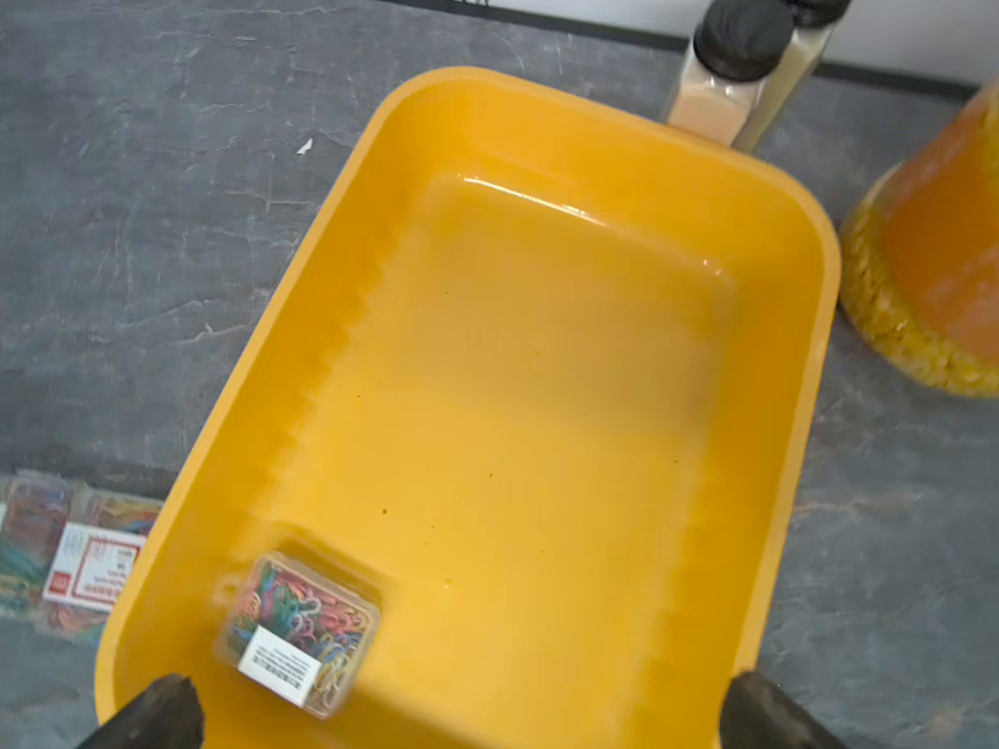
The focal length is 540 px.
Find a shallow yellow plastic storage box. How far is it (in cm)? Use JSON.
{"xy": [516, 401], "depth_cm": 31.3}
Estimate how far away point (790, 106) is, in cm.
36.6
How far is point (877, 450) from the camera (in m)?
0.30
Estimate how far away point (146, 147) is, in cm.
37.6
